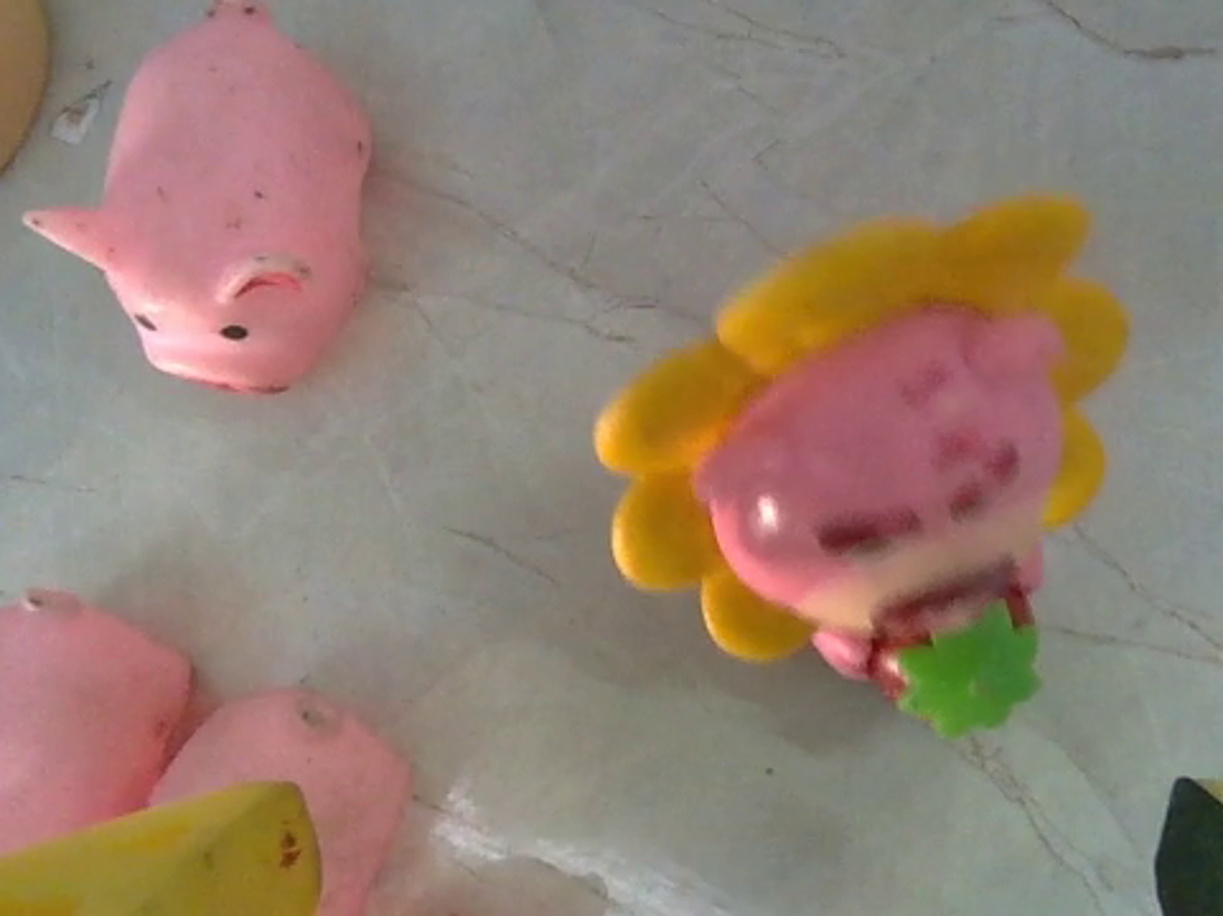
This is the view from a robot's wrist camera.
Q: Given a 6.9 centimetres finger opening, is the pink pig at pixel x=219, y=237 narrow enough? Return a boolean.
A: True
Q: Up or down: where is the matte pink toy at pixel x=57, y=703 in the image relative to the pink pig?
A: Down
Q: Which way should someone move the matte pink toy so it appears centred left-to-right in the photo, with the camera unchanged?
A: Right
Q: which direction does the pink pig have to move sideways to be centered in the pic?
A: Right
